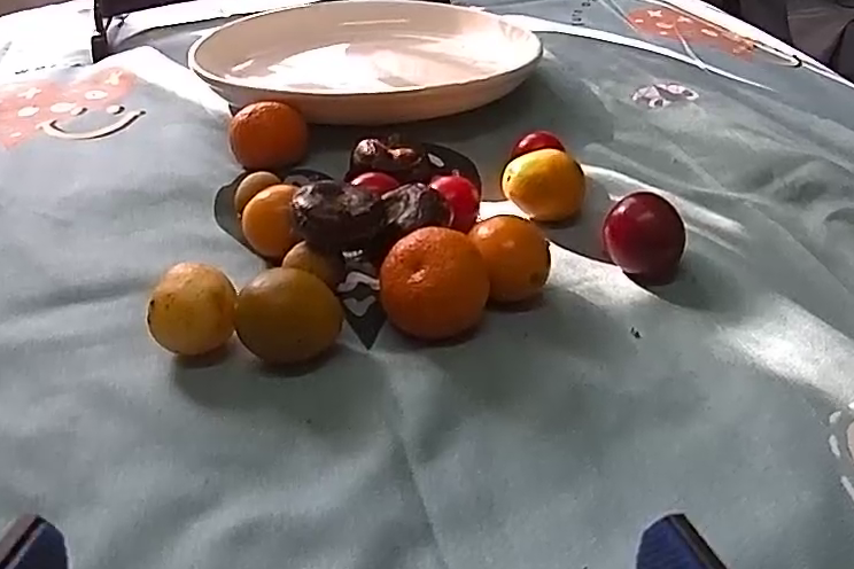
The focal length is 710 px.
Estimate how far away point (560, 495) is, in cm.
22.2
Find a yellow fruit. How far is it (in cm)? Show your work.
Position in the image: (192, 302)
Endpoints: (186, 356), (196, 264)
Apparent size = √((196 − 186)² + (356 − 264)²) = 93 px
Physical size ≈ 3.7 cm
Depth = focal length × physical size ÷ apparent size = 710 × 3.7 ÷ 93 = 28.2 cm
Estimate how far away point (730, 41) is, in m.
0.55
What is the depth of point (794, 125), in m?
0.42
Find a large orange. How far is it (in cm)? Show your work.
Position in the image: (435, 281)
Endpoints: (435, 227), (435, 338)
Apparent size = 338 − 227 = 111 px
Physical size ≈ 4.4 cm
Depth = focal length × physical size ÷ apparent size = 710 × 4.4 ÷ 111 = 28.1 cm
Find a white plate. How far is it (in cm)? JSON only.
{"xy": [378, 59], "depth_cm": 53.6}
